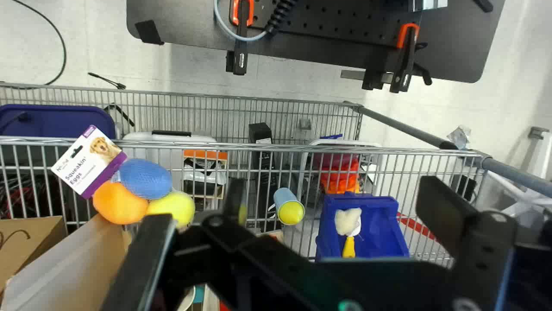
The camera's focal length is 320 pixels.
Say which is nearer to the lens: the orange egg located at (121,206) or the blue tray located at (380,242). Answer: The orange egg
